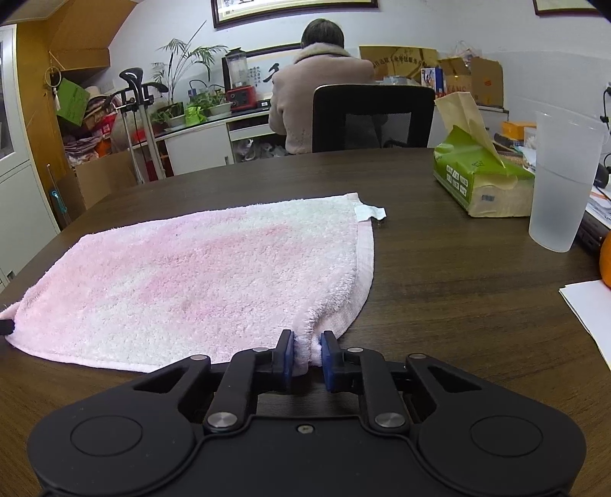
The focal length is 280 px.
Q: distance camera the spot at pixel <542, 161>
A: 19.7 cm.
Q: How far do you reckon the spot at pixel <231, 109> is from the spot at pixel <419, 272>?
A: 180.2 cm.
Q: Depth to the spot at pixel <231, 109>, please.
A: 159.2 cm.
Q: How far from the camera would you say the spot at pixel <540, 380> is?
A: 12.1 cm.
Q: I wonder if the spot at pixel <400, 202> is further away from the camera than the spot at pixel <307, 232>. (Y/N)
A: Y.
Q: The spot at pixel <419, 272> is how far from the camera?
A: 22.2 cm.
